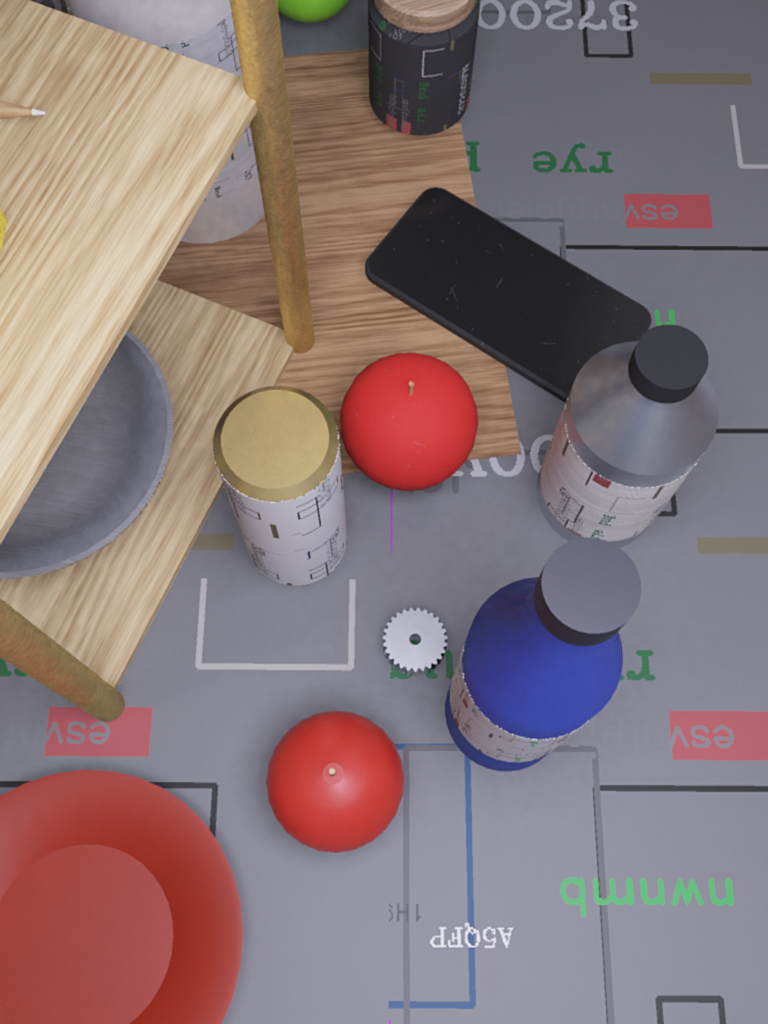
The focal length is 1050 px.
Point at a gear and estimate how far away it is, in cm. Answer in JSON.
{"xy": [418, 631], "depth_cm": 53.3}
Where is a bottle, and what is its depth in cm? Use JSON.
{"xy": [628, 436], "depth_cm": 45.3}
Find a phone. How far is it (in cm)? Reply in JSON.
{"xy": [502, 291], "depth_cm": 60.7}
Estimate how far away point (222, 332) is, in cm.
60.0
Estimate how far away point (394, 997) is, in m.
0.49
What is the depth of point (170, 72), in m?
0.42
